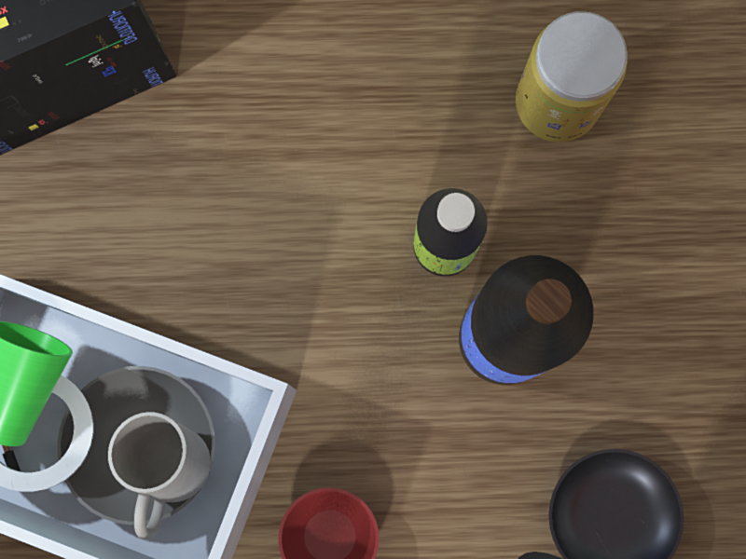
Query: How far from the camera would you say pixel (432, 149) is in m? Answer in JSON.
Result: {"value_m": 1.21}
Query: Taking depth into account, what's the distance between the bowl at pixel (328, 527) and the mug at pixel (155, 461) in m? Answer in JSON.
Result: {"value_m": 0.17}
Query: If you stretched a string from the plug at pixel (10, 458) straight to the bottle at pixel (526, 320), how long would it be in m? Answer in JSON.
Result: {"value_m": 0.53}
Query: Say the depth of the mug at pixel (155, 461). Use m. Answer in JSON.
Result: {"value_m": 1.13}
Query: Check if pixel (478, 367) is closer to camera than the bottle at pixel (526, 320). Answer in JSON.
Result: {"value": false}
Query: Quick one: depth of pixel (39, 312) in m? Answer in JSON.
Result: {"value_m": 1.19}
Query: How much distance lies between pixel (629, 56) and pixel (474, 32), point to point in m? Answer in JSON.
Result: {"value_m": 0.15}
